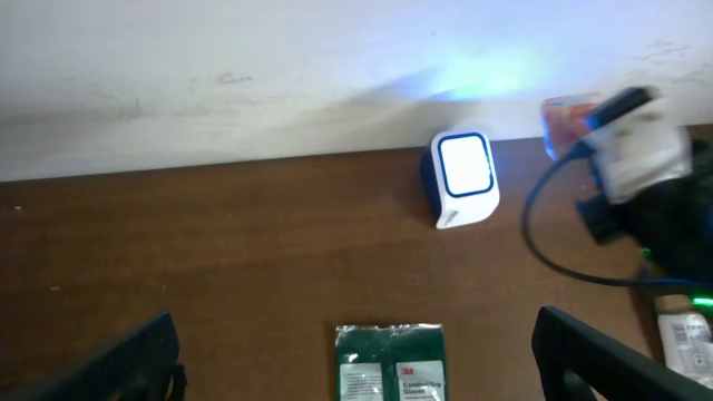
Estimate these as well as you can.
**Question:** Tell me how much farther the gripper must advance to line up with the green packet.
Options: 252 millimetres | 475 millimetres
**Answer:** 252 millimetres

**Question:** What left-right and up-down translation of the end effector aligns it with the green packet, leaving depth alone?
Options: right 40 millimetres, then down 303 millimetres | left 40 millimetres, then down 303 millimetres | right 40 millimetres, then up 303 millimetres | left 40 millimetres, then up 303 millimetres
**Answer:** right 40 millimetres, then down 303 millimetres

